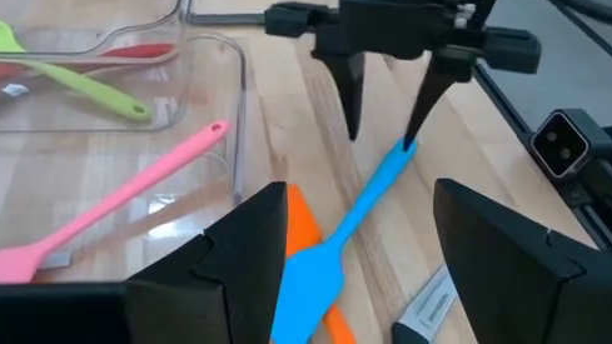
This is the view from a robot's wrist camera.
Q1. In which direction, right or left, would the pink spatula @ <9, 267> travel across the frame if it were taken away from the middle?
A: left B: right
A1. A

Q2. Slicing the image top to bottom at a point between the orange spatula @ <304, 233> and the pink spatula @ <9, 267>, would the orange spatula @ <304, 233> be in the left or right half?
A: right B: left
A2. A

